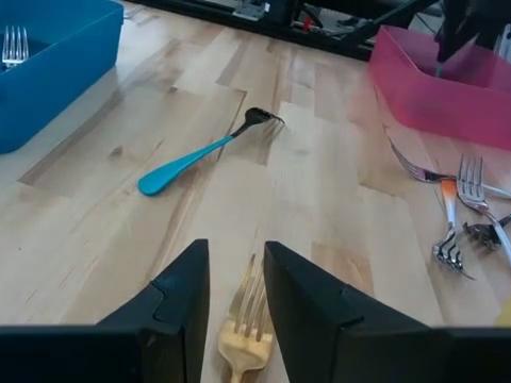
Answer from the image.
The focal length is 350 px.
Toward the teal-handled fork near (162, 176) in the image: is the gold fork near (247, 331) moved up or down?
up
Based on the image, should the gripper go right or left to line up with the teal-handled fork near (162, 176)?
left
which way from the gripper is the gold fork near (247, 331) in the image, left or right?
right
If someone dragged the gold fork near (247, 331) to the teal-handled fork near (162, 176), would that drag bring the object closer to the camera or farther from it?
farther
